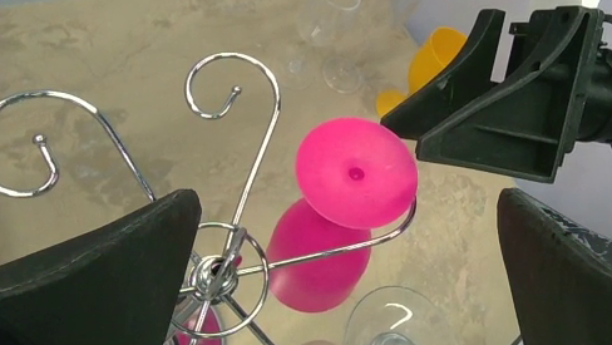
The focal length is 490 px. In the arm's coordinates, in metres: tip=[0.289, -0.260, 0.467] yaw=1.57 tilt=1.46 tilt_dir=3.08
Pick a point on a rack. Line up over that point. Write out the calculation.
Rack: pixel (212, 276)
Spot straight below the gripper: (242, 303)
Error right in the picture ≈ -0.018 m
Error up in the picture ≈ 0.008 m
Picture right, in the arm's axes = (cos(yaw), sin(yaw)) = (cos(1.57), sin(1.57)) = (0.001, 1.000)
Picture up, in the arm's axes = (-sin(yaw), cos(yaw)) = (-1.000, 0.001)
Move = error right × picture right + error up × picture up = -0.018 × (0.001, 1.000) + 0.008 × (-1.000, 0.001) = (-0.008, -0.018) m
Target = tip + move = (0.289, -0.260) + (-0.008, -0.018) = (0.281, -0.278) m
Distance to move = √((-0.008)² + (-0.018)²) = 0.01970 m
Lined up before the move (within 0.02 m)? 0.01970 < 0.02, so yes
